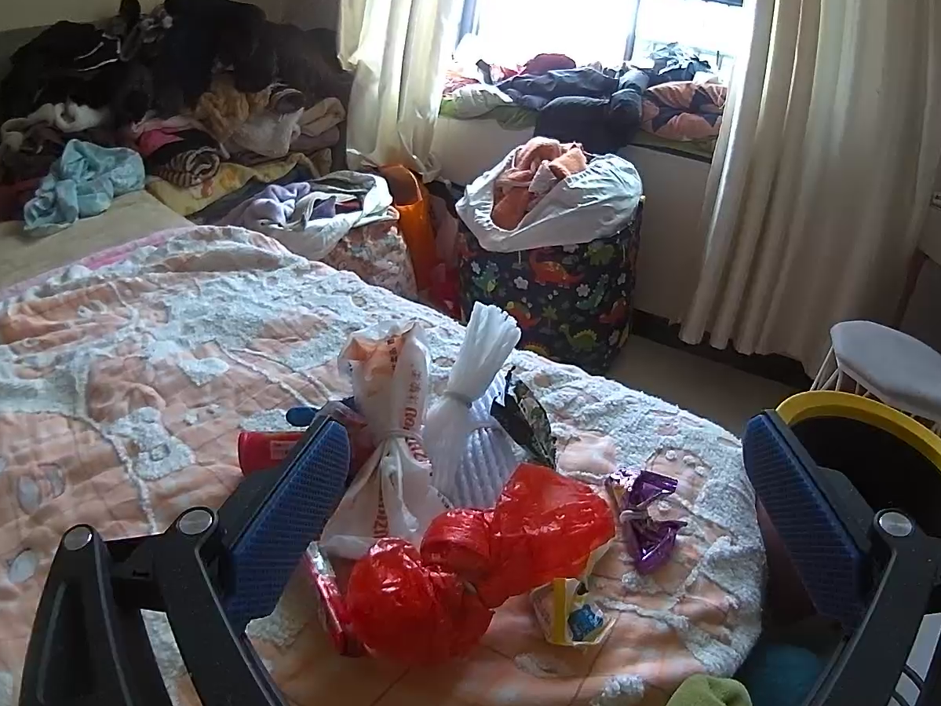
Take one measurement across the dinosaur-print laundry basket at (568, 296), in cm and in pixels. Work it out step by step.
Physical span ≈ 51.2 cm
Edge pixels: (460, 294), (634, 285)
Span in the image = √((634 - 460)² + (294 - 285)²) = 174 px
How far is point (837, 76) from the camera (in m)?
1.081
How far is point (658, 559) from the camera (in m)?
0.273
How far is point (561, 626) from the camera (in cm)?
20.0
